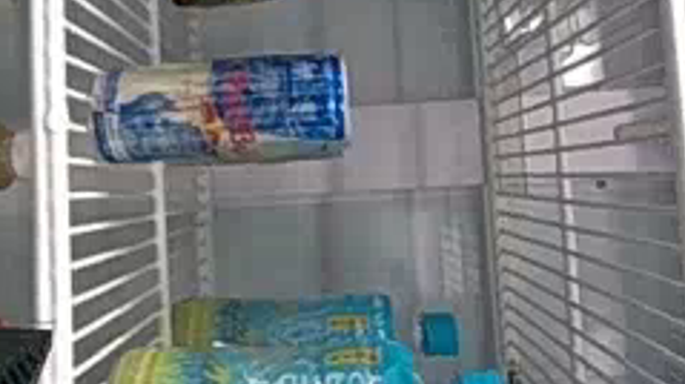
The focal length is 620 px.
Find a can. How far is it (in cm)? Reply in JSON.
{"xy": [236, 110], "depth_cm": 31.4}
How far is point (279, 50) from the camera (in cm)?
63.2
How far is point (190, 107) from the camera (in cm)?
31.5
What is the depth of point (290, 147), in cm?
32.2
